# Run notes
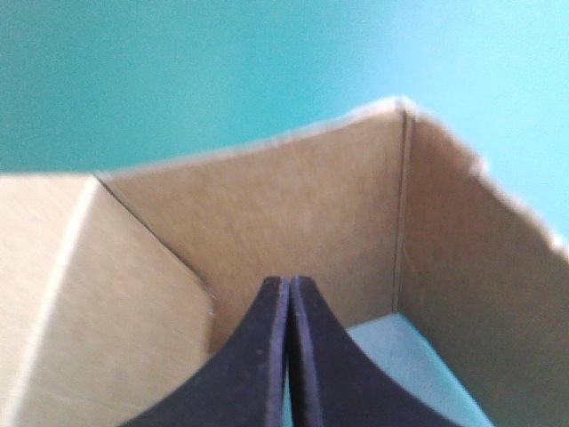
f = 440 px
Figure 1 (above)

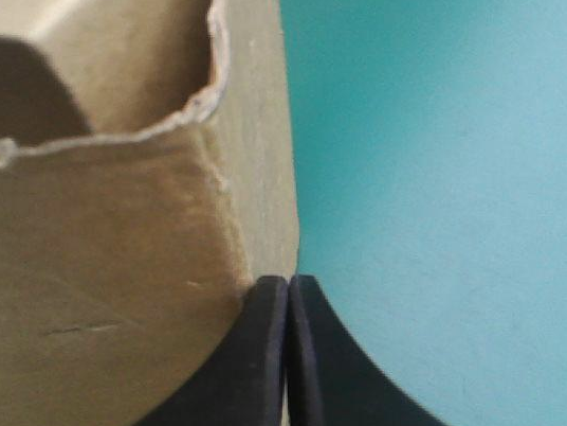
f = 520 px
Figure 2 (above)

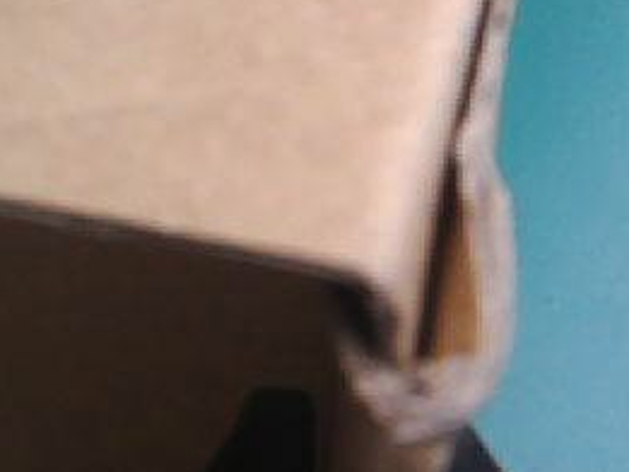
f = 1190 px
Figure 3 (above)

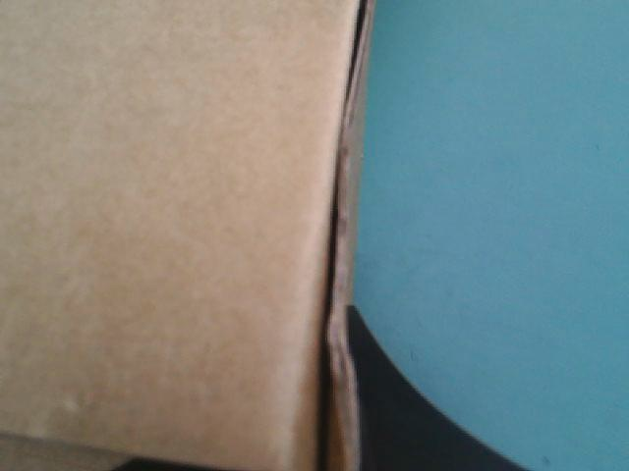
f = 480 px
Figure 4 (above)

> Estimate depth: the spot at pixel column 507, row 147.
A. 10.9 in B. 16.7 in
A.
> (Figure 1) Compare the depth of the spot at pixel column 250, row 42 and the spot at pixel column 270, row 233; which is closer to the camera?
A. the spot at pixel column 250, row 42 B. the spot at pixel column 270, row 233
B.
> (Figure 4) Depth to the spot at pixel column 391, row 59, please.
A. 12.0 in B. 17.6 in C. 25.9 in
A.
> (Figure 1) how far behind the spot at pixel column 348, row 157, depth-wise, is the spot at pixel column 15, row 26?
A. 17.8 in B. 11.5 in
B.
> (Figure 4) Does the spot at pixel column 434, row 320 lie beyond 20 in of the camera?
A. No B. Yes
A.
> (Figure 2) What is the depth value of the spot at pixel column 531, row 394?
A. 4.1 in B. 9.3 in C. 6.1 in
B.
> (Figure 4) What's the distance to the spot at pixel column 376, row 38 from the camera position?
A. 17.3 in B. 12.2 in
B.
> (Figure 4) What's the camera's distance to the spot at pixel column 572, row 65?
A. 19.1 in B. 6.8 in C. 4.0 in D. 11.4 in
D.
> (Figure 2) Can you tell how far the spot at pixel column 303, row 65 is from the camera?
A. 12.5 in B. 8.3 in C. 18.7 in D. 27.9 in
A.
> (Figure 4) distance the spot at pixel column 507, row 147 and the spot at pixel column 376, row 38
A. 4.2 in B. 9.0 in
A.
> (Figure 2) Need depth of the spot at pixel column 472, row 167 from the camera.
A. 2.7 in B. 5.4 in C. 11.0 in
C.
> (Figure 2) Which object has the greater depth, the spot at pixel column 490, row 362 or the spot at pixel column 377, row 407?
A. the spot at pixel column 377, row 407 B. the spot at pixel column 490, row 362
B.
